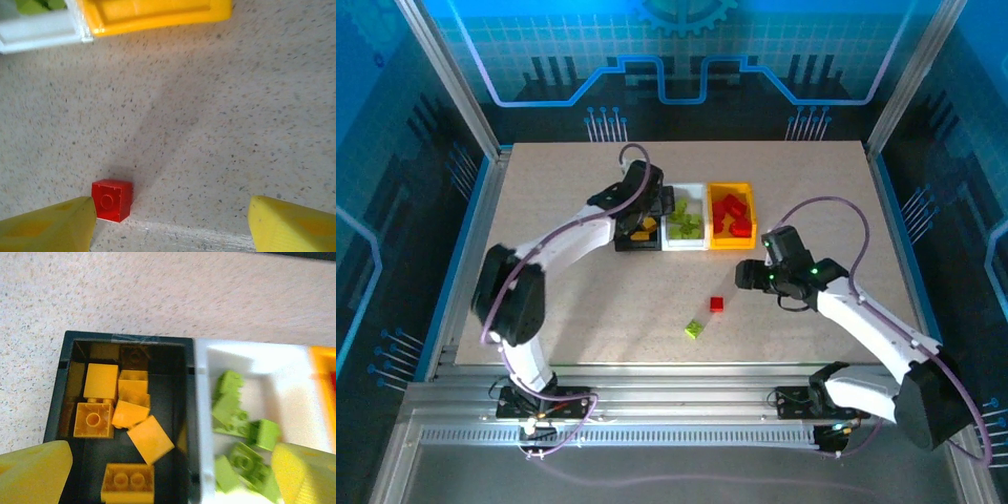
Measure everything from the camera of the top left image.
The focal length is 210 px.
(1) Estimate the real-world distance between the point at [80, 108] and the loose red brick at [111, 199].
Solution: 10.3 cm
(2) In terms of distance to the camera, which is greater: the point at [252, 224] or the point at [42, 14]?
Solution: the point at [42, 14]
(3) How far away does the loose red brick at [111, 199] sit from the point where this was shot?
Solution: 18.9 cm
(4) Would you say the point at [156, 113] lies more than 30 cm from where the camera is? Write 1 for yes and 0 for no.
Solution: 0
